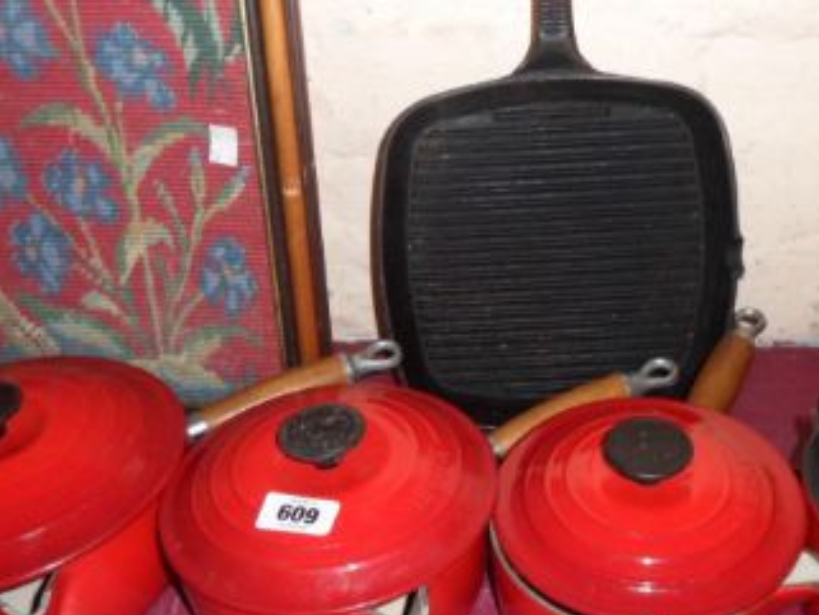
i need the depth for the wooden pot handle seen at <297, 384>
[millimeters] 827 mm.
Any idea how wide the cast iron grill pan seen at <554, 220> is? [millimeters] 260 mm.
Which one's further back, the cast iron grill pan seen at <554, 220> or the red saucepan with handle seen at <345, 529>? The cast iron grill pan.
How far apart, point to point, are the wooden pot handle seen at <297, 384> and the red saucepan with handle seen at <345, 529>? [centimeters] 17.4 cm.
